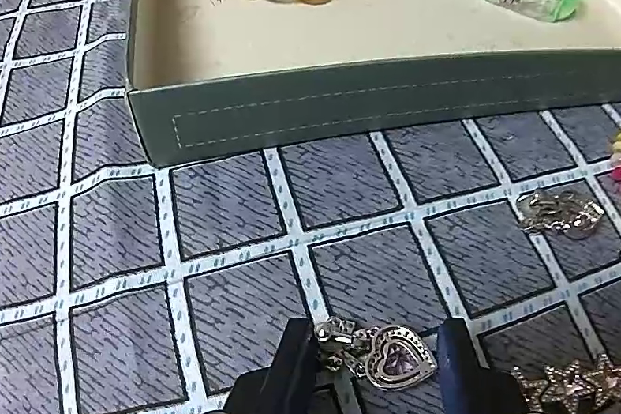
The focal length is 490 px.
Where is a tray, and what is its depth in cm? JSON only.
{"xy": [220, 86], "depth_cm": 13.6}
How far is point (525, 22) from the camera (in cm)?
23.8
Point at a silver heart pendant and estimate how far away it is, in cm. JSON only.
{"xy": [400, 360], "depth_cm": 13.0}
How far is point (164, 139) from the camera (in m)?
0.146
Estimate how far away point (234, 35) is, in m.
0.196
